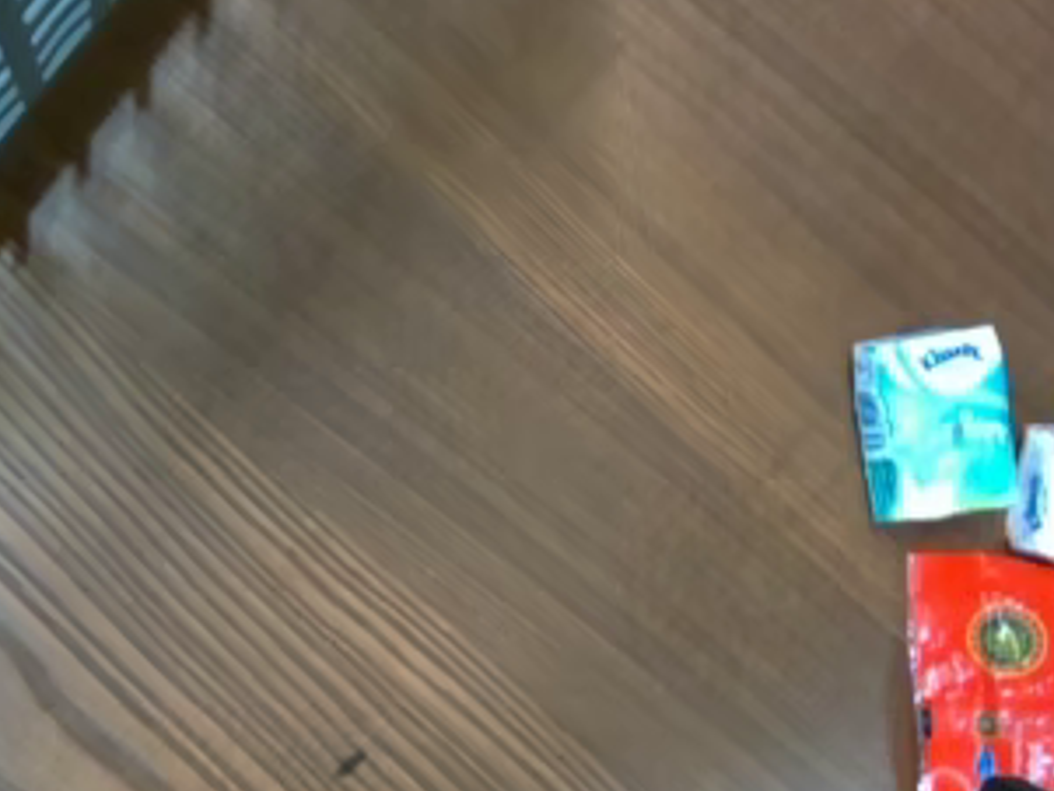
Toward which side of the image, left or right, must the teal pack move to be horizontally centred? Left
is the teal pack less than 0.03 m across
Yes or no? No
